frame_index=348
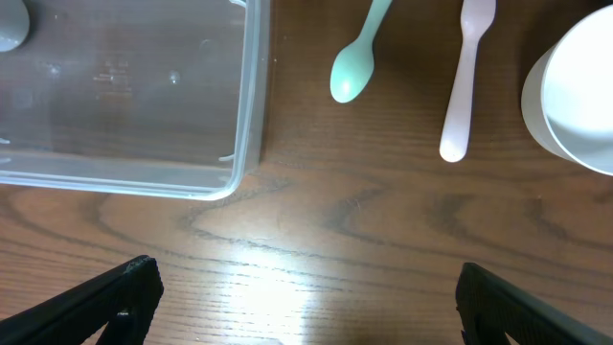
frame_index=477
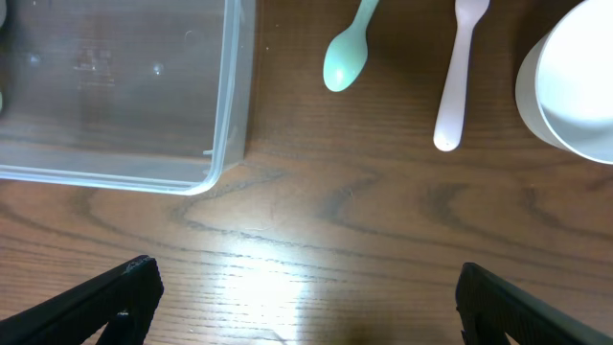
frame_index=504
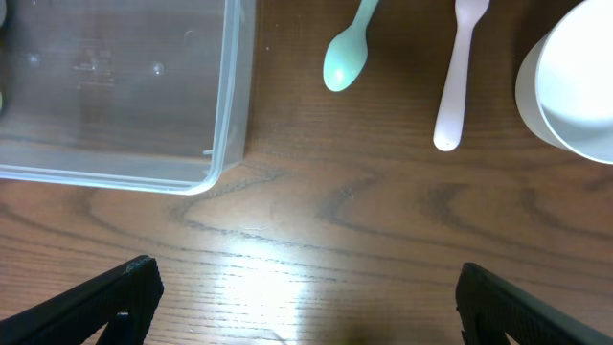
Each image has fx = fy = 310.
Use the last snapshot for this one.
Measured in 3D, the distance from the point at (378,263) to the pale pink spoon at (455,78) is 17 cm.
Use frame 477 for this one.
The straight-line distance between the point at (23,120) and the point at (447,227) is 40 cm.
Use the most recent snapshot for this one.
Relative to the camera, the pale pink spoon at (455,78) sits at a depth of 26 cm.
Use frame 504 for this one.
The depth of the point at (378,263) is 28 cm.
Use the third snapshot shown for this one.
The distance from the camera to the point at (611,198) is 26 cm.
